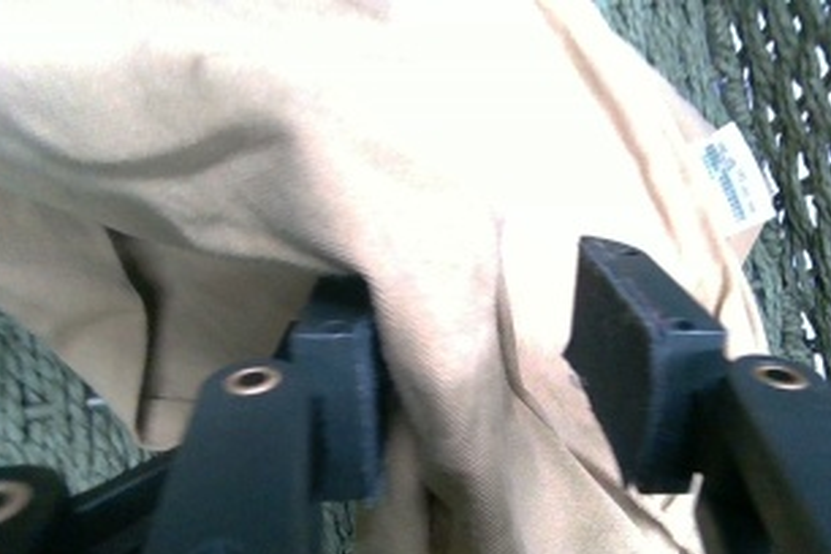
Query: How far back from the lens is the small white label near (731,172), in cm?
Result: 17.9 cm
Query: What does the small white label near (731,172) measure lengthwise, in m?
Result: 0.032 m
